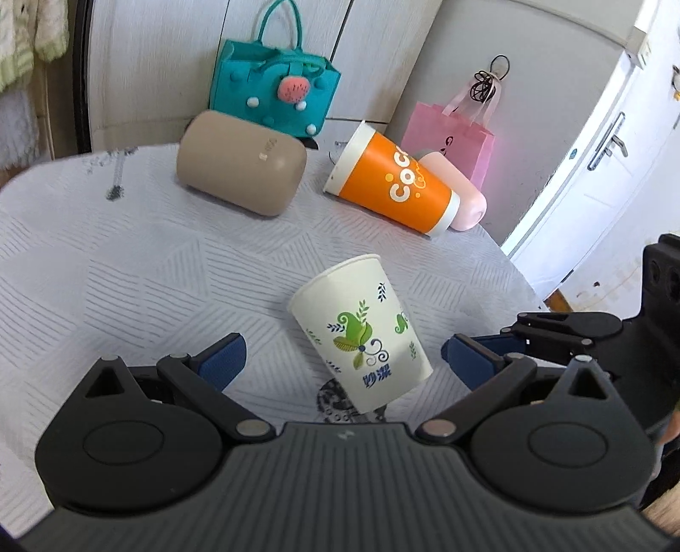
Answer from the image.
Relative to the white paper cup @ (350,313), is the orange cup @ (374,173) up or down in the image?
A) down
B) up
B)
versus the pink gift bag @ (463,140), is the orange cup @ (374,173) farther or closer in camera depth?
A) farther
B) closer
B)
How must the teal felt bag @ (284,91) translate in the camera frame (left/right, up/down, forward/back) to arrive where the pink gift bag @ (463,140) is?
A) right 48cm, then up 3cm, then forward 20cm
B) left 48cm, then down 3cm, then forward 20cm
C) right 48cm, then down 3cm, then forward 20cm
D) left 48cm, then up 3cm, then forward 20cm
C)
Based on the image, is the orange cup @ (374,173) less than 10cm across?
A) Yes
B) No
A)
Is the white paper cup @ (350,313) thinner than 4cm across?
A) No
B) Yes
A)
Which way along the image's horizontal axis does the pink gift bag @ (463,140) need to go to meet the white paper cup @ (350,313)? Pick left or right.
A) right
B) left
B)
